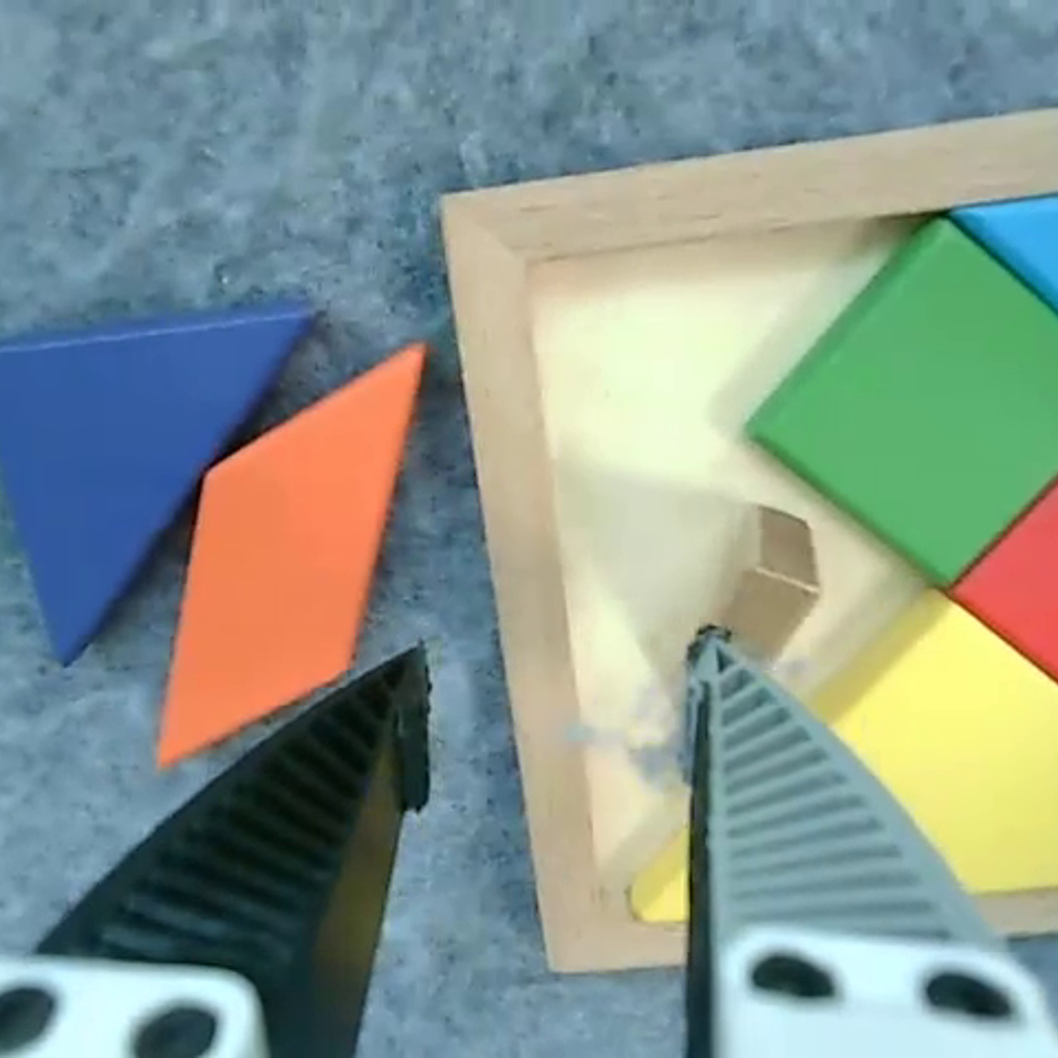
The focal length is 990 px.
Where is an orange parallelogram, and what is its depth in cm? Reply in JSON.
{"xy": [292, 554], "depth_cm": 13.8}
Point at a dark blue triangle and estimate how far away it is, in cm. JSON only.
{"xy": [115, 452], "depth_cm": 13.4}
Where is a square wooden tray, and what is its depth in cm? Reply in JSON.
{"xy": [499, 508], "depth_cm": 13.7}
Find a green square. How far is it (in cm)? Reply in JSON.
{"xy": [940, 406], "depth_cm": 12.7}
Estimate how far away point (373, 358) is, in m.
0.14
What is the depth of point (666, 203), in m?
0.12
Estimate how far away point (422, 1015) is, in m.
0.17
